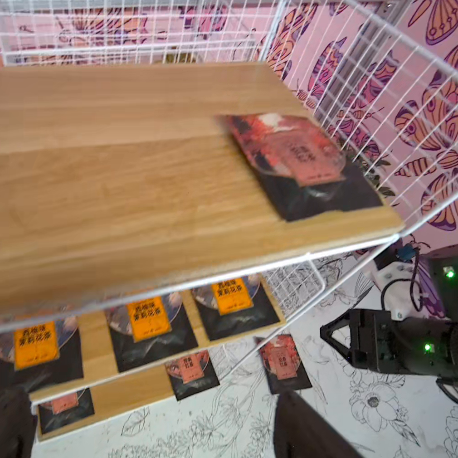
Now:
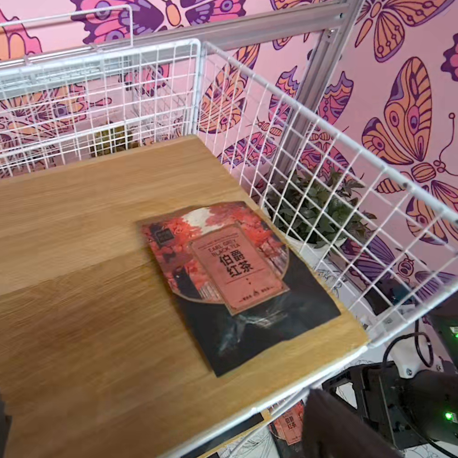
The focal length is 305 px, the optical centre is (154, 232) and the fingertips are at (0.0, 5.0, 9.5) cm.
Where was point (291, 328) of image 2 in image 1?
[344, 205]
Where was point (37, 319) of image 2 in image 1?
[141, 165]
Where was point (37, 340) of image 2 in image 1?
[143, 178]
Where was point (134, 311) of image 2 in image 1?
[218, 174]
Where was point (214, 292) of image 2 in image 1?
[286, 169]
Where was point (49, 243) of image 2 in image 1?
[145, 117]
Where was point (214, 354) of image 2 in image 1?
[284, 210]
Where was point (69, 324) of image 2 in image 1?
[167, 172]
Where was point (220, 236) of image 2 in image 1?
[289, 135]
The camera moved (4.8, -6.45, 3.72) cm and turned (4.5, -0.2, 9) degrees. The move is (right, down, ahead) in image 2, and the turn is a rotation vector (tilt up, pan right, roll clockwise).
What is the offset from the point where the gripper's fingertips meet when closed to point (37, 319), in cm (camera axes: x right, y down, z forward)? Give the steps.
Match in image 1: (141, 165)
Lens distortion: small, but non-square pixels can throw off triangulation
Estimated depth ≈ 15.6 cm
Right of the camera ≈ -6.0 cm
Down from the camera ≈ 4.2 cm
Offset = (right, down, depth) − fingertips = (-6.0, 4.2, 15.6) − (0.0, 5.0, 9.5) = (-6.0, -0.8, 6.1) cm
Would the fingertips close on that exact spot? no
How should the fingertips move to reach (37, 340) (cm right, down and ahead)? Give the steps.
Match in image 1: (143, 178)
Lens distortion: small, but non-square pixels can throw off triangulation
Estimated depth ≈ 14.9 cm
Right of the camera ≈ -5.7 cm
Down from the camera ≈ 5.0 cm
Offset = (right, down, depth) − fingertips = (-5.7, 5.0, 14.9) − (0.0, 5.0, 9.5) = (-5.7, 0.0, 5.4) cm
Would the fingertips close on that exact spot? no
